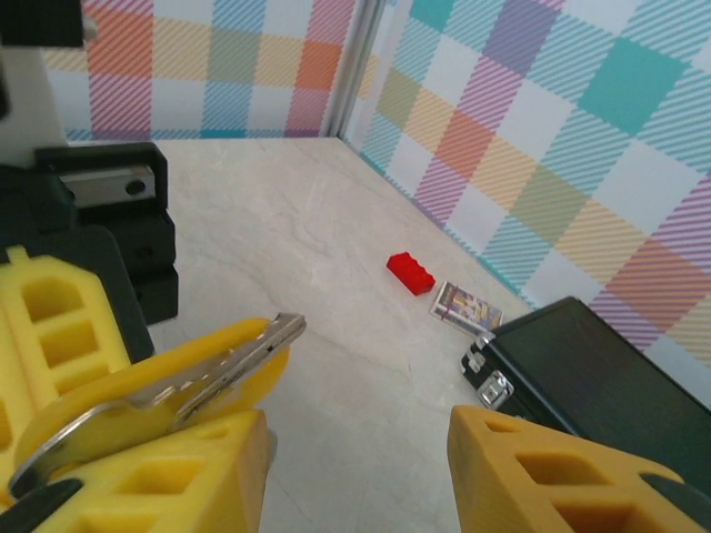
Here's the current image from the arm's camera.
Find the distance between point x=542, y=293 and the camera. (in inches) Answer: Roughly 25.9 in from the viewpoint.
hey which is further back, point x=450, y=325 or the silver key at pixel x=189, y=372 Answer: I think point x=450, y=325.
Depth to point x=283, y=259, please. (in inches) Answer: 21.8 in or so.
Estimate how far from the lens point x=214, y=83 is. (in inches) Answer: I'd estimate 29.2 in.
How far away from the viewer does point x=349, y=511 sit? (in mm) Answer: Around 345 mm.
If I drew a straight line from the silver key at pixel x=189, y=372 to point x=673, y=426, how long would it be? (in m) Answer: 0.521 m or so.
